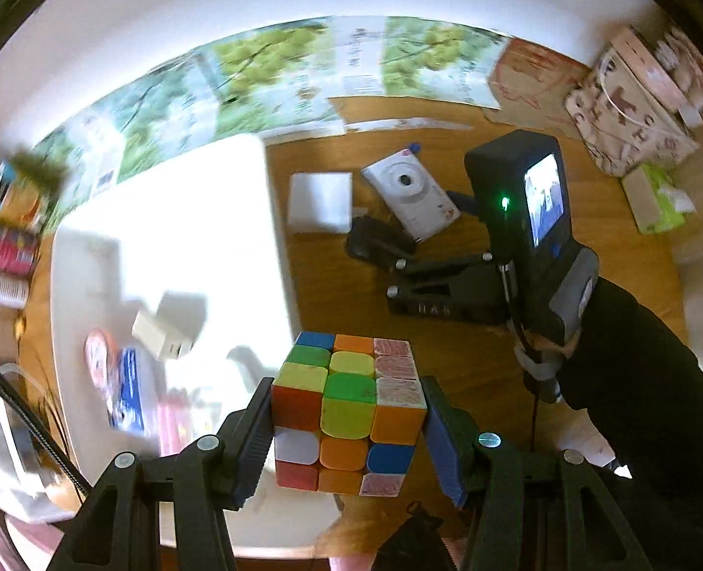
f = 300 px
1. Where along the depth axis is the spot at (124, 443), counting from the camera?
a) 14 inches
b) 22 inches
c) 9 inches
c)
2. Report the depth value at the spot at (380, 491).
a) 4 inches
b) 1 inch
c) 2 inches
a)
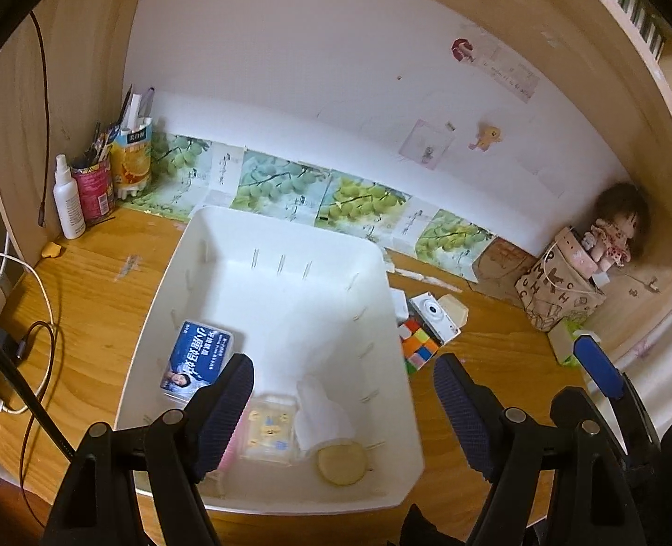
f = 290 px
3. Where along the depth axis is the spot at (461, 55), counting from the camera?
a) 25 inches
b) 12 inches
b)
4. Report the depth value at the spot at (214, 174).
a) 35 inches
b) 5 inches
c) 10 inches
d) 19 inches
d)
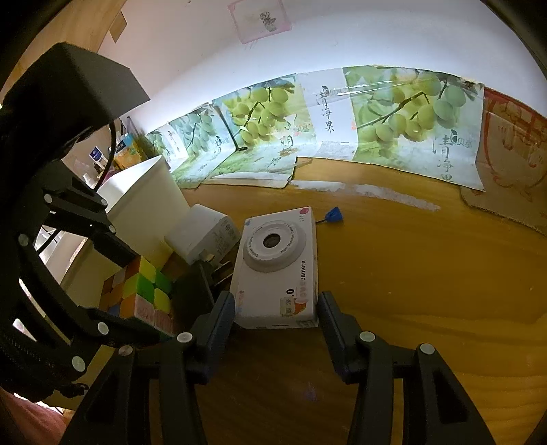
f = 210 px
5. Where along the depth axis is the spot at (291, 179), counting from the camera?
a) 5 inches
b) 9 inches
b)
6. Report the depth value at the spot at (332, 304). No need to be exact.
4 inches.
